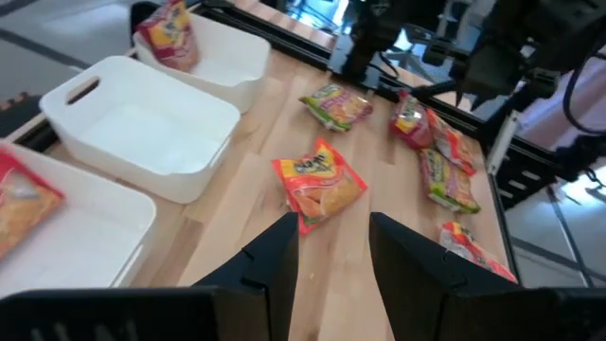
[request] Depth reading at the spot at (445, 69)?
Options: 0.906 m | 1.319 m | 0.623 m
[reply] 0.906 m
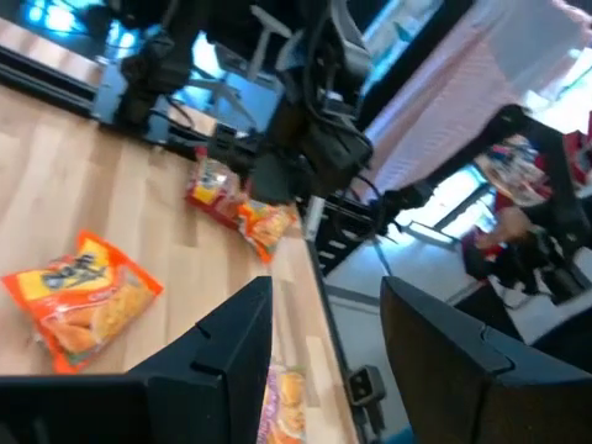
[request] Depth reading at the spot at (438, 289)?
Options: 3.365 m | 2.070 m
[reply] 3.365 m
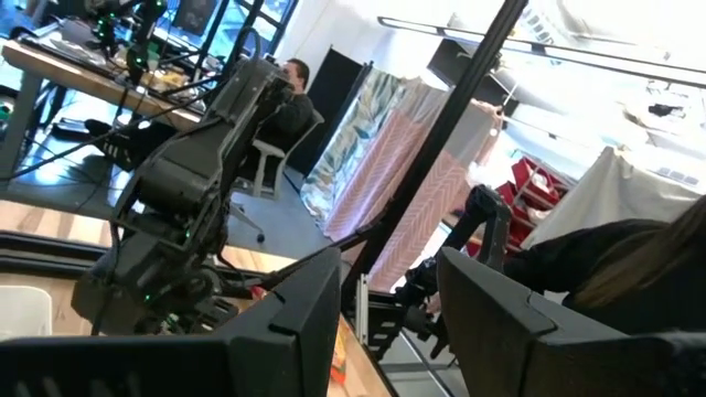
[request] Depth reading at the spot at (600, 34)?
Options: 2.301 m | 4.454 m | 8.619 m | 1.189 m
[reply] 2.301 m
